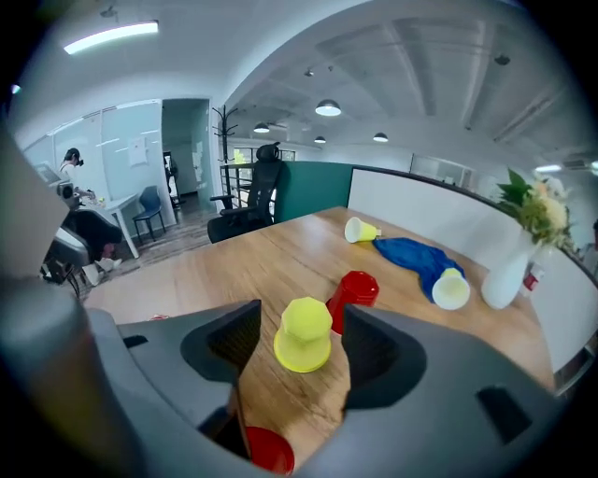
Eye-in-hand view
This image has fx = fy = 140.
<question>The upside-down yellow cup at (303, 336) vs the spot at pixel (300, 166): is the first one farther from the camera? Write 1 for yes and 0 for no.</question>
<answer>0</answer>
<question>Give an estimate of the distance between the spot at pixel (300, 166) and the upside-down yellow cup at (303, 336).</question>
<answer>100 centimetres</answer>
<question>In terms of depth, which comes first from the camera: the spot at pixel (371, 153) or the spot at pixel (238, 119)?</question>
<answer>the spot at pixel (238, 119)</answer>
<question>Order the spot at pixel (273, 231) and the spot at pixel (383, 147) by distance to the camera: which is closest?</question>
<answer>the spot at pixel (273, 231)</answer>
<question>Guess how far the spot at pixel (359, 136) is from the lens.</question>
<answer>453 centimetres</answer>
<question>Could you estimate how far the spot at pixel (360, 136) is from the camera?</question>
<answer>451 centimetres</answer>
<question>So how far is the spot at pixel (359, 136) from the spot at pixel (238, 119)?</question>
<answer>445 centimetres</answer>
